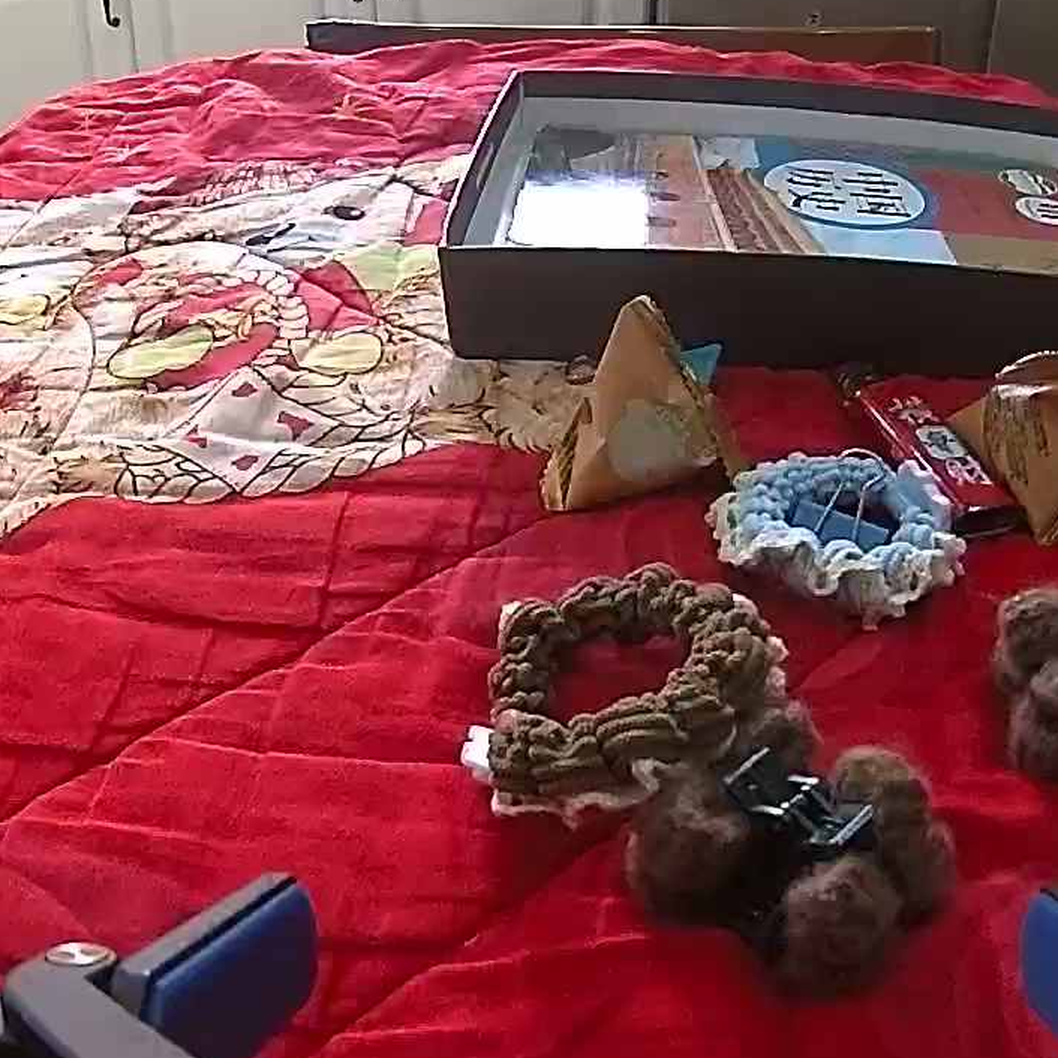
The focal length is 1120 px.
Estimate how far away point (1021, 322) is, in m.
0.353
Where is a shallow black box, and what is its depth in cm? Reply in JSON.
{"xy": [874, 327], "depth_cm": 35.5}
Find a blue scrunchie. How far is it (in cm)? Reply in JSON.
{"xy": [836, 537], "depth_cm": 29.1}
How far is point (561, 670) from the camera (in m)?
0.252
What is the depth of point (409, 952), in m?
0.201
